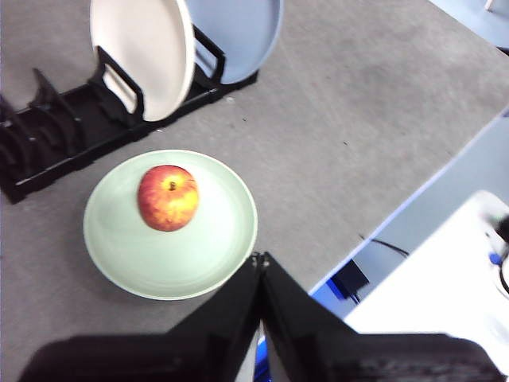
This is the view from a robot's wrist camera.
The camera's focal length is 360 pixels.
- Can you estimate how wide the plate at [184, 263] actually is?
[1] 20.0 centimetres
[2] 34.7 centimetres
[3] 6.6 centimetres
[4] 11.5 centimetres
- 1
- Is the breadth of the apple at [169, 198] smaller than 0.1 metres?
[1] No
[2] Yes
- 2
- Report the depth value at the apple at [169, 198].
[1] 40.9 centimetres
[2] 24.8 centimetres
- 1
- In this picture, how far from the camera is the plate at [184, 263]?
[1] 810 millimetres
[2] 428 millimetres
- 2
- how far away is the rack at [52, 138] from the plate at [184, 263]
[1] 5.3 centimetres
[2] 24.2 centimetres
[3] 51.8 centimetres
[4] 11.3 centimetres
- 2
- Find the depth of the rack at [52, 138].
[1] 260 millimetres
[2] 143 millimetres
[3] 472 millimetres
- 3
